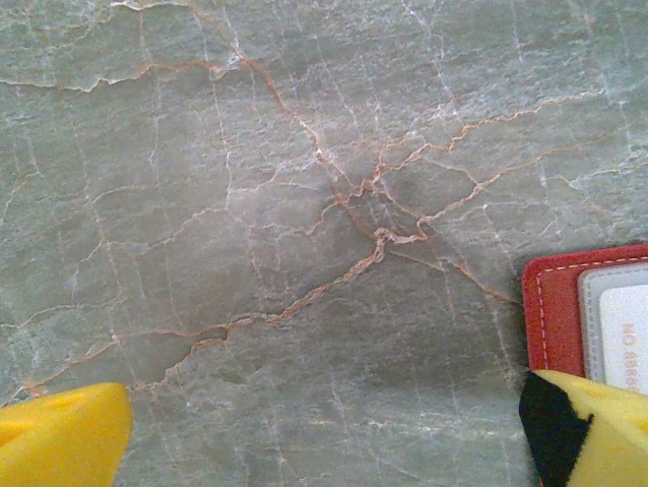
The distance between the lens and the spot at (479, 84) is 0.107 m.
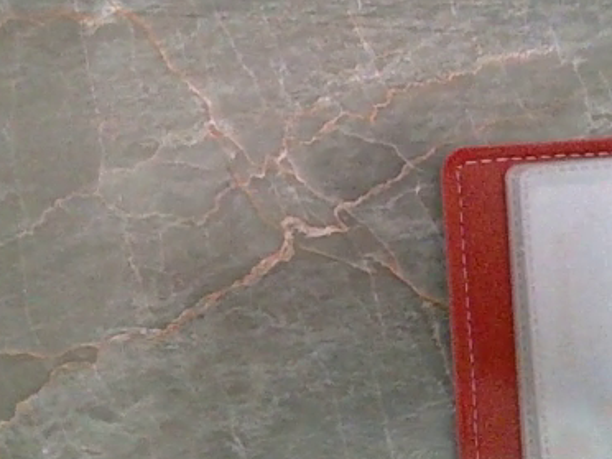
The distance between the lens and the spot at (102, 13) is 0.147 m.
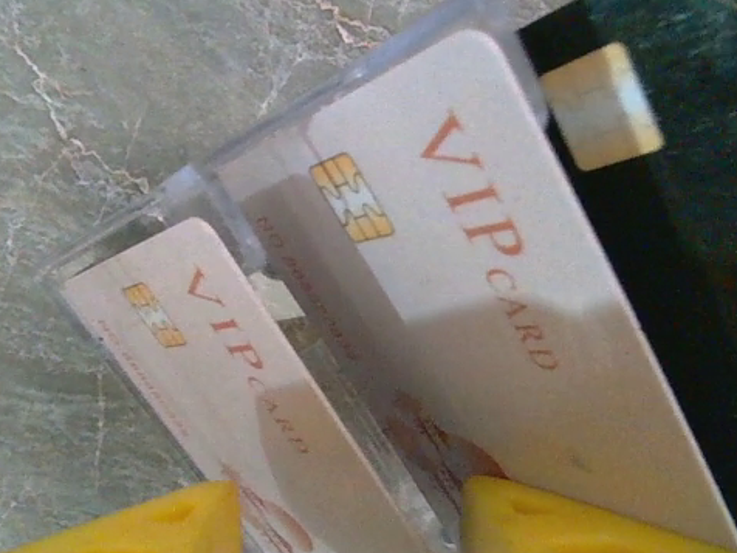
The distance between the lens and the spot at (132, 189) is 0.110 m.
